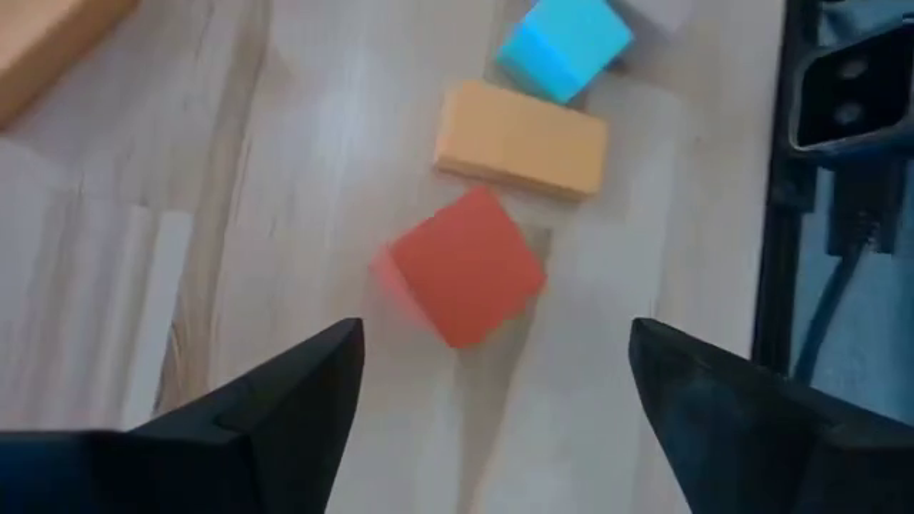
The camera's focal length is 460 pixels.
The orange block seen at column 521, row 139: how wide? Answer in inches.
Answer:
1.2 inches
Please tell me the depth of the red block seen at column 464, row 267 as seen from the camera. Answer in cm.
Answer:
10.7 centimetres
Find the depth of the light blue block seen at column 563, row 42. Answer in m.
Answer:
0.149 metres
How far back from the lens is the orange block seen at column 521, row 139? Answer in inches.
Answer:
6.3 inches
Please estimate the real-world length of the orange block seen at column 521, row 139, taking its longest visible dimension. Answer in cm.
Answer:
6.1 centimetres
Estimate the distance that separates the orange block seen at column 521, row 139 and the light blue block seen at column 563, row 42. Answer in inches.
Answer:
1.3 inches
